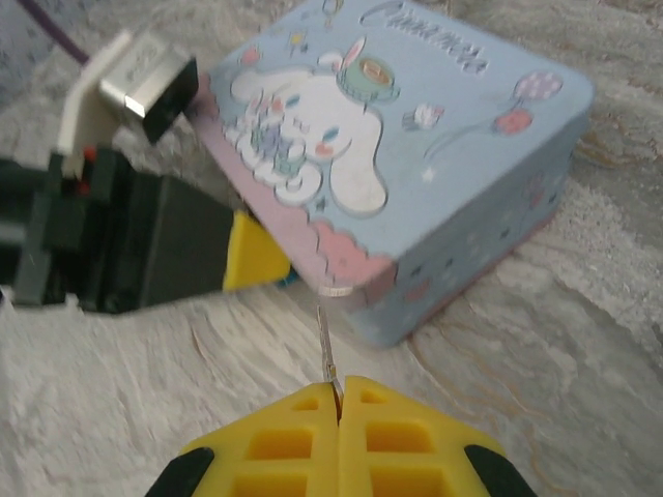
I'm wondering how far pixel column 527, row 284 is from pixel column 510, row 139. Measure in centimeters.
Best guess: 8.0 centimeters.

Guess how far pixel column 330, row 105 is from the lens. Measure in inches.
Around 7.3 inches.

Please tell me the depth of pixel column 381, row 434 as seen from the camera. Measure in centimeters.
That's 7.2 centimeters.

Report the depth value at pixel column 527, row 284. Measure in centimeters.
It's about 19.5 centimeters away.

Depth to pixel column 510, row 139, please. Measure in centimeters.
Somewhere near 14.7 centimeters.

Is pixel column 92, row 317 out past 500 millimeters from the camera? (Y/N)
N.

